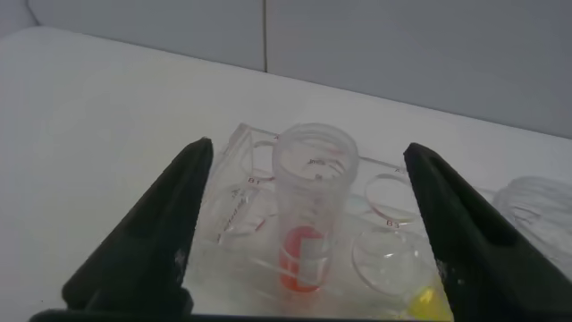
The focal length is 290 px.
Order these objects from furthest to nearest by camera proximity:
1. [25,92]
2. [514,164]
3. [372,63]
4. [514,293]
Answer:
1. [25,92]
2. [372,63]
3. [514,164]
4. [514,293]

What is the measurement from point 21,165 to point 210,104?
0.617ft

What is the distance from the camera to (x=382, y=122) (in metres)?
0.306

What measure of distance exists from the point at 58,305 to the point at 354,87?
0.327 meters

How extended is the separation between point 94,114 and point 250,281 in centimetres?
26.7

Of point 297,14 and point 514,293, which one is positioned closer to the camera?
point 514,293

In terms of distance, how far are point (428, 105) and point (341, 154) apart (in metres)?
0.132

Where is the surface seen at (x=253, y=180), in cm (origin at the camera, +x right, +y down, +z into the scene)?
(-2.7, 1.4, 25.8)

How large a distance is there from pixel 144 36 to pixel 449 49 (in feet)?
1.227

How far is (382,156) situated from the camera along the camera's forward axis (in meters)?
0.272

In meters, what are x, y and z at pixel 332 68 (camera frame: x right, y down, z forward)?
(0.055, -0.109, 0.330)

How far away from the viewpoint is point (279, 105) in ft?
1.083

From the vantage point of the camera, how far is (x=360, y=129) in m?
0.299

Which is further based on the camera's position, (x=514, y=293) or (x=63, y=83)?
(x=63, y=83)

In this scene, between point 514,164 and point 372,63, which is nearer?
point 514,164

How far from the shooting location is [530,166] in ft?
0.868

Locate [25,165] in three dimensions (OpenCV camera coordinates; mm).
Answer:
(-244, 1, 270)

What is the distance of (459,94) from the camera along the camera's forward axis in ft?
0.986

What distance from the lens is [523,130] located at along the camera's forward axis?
300mm

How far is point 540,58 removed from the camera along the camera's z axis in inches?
10.03

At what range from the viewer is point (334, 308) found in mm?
178

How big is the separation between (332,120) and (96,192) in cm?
23.6

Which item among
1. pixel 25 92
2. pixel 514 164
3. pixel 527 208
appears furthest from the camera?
pixel 25 92
